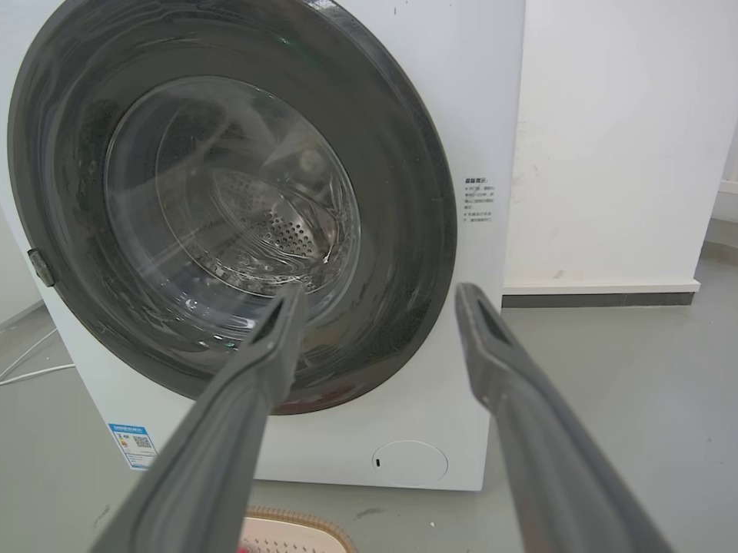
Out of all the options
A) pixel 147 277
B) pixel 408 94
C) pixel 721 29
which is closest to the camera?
pixel 408 94

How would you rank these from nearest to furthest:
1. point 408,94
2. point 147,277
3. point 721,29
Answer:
point 408,94, point 147,277, point 721,29

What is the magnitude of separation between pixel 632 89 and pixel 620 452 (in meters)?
0.77

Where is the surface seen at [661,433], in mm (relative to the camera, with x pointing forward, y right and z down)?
(674, 535, 289)

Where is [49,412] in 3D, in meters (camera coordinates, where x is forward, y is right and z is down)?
(0.883, -0.760, 0.325)

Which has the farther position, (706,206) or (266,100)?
(706,206)

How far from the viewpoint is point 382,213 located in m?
0.38

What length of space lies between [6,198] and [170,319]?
0.804 ft

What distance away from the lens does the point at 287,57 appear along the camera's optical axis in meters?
0.33

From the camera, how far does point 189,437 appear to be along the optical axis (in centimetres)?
7.1

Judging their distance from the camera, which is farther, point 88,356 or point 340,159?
point 88,356

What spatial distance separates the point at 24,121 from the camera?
1.267 ft

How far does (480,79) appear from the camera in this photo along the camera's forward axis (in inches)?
13.46

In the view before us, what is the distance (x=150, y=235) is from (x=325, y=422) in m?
0.35

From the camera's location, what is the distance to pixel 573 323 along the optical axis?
39.94 inches

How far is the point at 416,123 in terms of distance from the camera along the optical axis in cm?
32.6

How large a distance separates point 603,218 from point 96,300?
1087 millimetres

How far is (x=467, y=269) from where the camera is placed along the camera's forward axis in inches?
16.67

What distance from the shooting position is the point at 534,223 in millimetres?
996

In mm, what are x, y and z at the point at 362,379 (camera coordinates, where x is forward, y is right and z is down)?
(464, -9, 125)

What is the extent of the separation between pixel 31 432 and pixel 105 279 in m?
0.66

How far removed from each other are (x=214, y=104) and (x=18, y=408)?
1002mm
